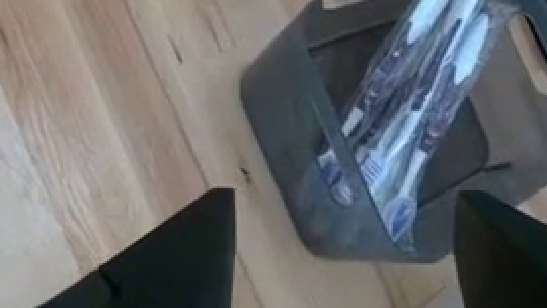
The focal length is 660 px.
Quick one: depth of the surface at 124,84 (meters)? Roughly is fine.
roughly 0.34 meters
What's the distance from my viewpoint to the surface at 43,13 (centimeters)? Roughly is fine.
roughly 33 centimeters
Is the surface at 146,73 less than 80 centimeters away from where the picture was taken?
yep
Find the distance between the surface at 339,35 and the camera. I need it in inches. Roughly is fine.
roughly 16 inches
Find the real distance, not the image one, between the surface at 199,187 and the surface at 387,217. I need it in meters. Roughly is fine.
roughly 0.10 meters
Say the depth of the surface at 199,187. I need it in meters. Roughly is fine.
roughly 0.35 meters
